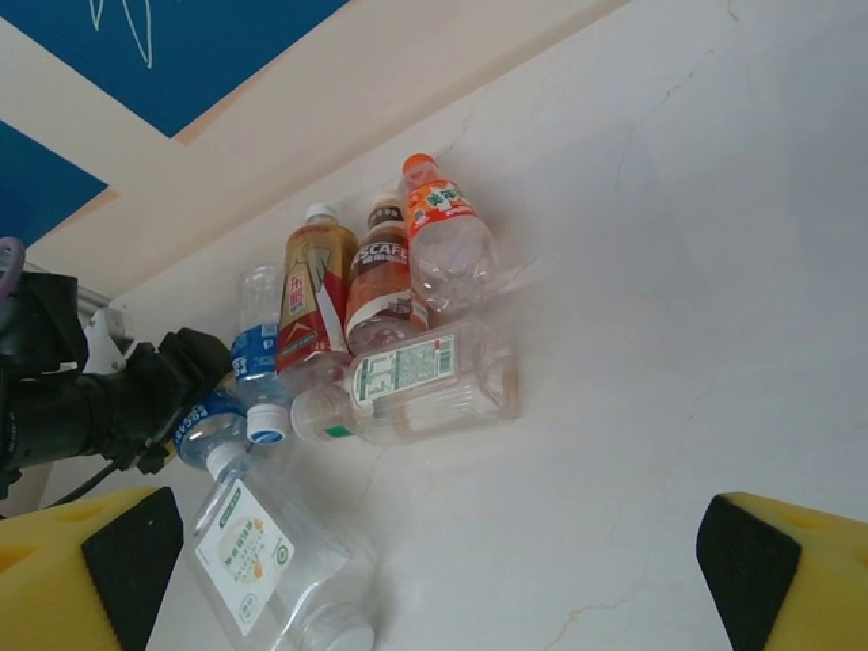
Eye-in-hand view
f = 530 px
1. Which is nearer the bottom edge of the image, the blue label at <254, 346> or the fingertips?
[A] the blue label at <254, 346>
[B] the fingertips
[B]
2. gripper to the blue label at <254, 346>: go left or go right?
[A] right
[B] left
[B]
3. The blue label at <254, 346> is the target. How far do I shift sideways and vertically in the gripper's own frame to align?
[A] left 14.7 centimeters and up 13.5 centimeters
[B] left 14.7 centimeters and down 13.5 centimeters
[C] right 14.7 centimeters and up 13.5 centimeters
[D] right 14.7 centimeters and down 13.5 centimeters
[B]
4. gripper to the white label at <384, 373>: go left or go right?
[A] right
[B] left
[B]
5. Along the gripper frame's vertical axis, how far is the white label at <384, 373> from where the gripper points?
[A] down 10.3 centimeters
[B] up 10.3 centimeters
[A]
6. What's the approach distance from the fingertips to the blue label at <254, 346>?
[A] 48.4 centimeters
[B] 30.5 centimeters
[B]
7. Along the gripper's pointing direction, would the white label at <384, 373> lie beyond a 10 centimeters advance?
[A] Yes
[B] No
[A]
